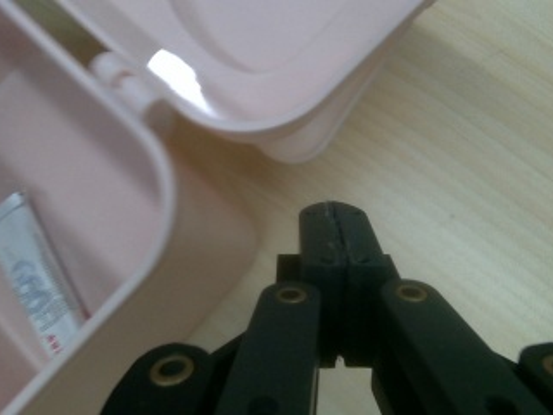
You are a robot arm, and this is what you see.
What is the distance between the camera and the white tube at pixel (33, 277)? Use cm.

~23.0 cm

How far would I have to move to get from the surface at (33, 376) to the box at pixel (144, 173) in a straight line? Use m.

~0.132 m

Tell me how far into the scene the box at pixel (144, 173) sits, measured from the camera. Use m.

~0.232 m

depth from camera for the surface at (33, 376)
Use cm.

~22.2 cm

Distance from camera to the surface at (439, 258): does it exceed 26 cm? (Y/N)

N

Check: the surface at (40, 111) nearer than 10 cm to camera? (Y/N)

N

